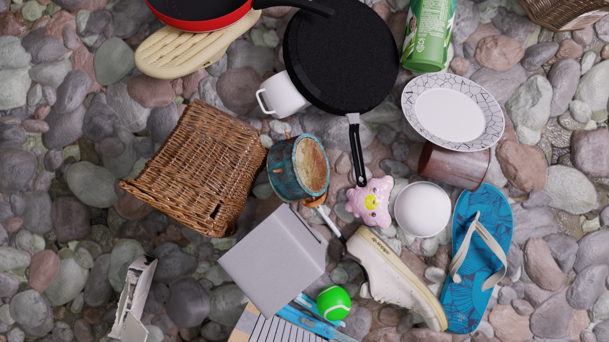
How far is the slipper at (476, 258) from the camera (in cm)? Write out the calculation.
Opposite edges: (487, 184), (464, 334)
Physical size across the view ≈ 28.6 cm
Size in pixels = √((487 − 464)² + (334 − 184)²) = 152 px
Focal length ≈ 440 px
Distance from the camera = focal length × physical size ÷ size in pixels = 440 × 28.6 ÷ 152 = 82.8 cm
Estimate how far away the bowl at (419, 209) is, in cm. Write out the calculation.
Opposite edges: (393, 208), (451, 208)
Physical size across the view ≈ 11.0 cm
Size in pixels = 451 − 393 = 58 px
Distance from the camera = focal length × physical size ÷ size in pixels = 440 × 11.0 ÷ 58 = 83.4 cm
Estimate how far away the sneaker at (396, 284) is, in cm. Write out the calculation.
Opposite edges: (352, 234), (443, 331)
Physical size across the view ≈ 24.6 cm
Size in pixels = √((443 − 352)² + (331 − 234)²) = 133 px
Distance from the camera = focal length × physical size ÷ size in pixels = 440 × 24.6 ÷ 133 = 81.4 cm
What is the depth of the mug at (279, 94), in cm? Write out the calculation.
Opposite edges: (261, 110), (297, 89)
Physical size across the view ≈ 7.6 cm
Size in pixels = √((297 − 261)² + (110 − 89)²) = 42 px
Distance from the camera = focal length × physical size ÷ size in pixels = 440 × 7.6 ÷ 42 = 79.6 cm
